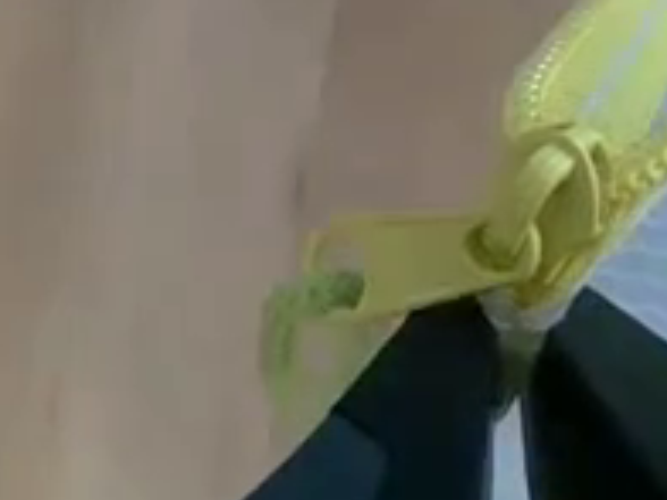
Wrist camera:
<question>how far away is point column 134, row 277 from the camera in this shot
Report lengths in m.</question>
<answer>0.249 metres</answer>
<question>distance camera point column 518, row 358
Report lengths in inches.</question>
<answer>3.5 inches</answer>
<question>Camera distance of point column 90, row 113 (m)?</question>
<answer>0.255 metres</answer>
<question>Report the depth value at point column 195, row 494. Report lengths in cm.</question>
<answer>24.1 centimetres</answer>
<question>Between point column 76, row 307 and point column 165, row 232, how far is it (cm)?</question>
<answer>2.6 centimetres</answer>
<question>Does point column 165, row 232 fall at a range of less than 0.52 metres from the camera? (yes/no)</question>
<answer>Yes</answer>
